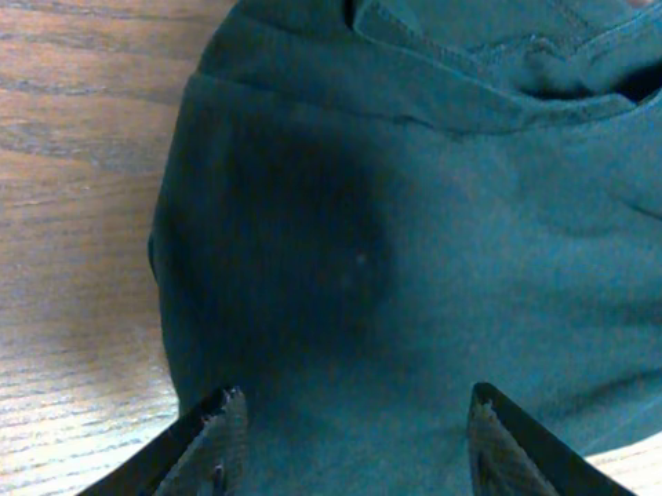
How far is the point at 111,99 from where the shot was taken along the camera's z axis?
0.447 feet

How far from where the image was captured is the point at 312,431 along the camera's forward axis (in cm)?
14.5

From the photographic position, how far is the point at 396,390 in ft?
0.502

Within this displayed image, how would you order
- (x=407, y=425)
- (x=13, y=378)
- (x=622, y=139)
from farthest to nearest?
(x=622, y=139) → (x=407, y=425) → (x=13, y=378)

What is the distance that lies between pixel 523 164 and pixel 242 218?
0.109 metres

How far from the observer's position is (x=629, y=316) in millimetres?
180

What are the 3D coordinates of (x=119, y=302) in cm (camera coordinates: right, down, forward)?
(-6.2, 1.6, 13.4)

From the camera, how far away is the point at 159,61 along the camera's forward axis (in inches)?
5.52

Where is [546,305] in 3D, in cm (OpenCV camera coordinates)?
(8.4, 2.2, 17.1)

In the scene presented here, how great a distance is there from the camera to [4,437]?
0.125 metres

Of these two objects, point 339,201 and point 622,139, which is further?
point 622,139

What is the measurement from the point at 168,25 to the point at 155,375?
0.108 metres

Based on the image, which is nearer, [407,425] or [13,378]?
[13,378]

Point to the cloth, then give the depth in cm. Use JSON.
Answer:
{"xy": [457, 236], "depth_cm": 15.9}

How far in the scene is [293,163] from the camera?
5.86 inches

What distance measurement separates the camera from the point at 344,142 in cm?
15.3

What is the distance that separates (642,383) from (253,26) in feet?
0.662

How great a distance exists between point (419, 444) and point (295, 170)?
0.103 metres
